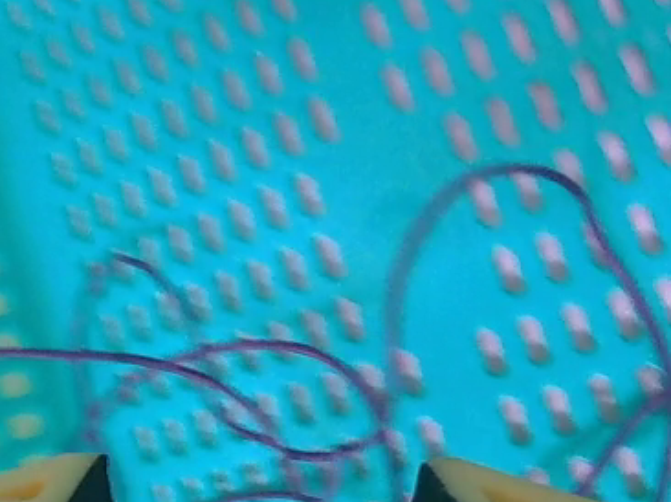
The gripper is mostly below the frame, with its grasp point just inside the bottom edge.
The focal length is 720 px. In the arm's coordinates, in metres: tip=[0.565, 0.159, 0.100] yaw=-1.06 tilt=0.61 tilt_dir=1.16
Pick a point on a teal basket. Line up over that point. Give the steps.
Teal basket: at (222, 13)
Where the gripper would land: (386, 385)
Offset right in the picture ~ -0.040 m
Offset up in the picture ~ 0.086 m
Picture right, in the arm's axes = (cos(yaw), sin(yaw)) = (cos(-1.06), sin(-1.06)) = (0.489, -0.872)
Picture up, in the arm's axes = (-sin(yaw), cos(yaw)) = (0.872, 0.489)
Move = offset right * picture right + offset up * picture up = -0.040 * (0.489, -0.872) + 0.086 * (0.872, 0.489) = (0.055, 0.077) m
New position = tip + move = (0.565, 0.159) + (0.055, 0.077) = (0.620, 0.236) m
Length of the move = sqrt(0.055**2 + 0.077**2) = 0.095 m
Lined up already (within 0.02 m)? 0.095 >= 0.02, so no
